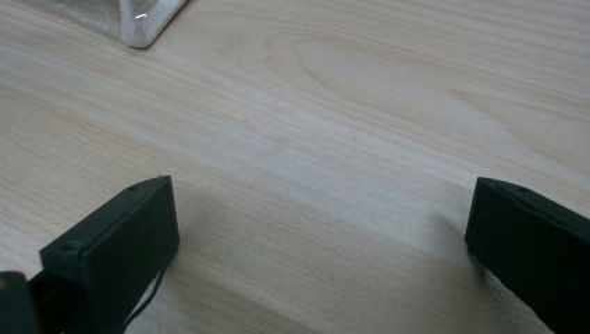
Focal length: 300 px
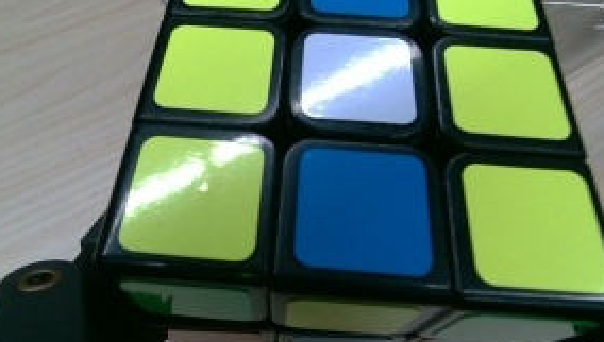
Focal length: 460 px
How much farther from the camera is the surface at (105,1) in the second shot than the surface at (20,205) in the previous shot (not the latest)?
16 cm.
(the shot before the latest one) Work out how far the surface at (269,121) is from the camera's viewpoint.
~12 cm.
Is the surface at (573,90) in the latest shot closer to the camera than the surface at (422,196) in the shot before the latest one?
No.
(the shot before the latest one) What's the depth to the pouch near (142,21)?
~14 cm.
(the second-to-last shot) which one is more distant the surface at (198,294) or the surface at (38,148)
The surface at (38,148).
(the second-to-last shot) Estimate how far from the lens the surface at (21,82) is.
~13 cm.
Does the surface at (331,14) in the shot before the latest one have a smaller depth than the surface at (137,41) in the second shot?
Yes.
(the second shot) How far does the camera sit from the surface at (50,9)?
~26 cm.
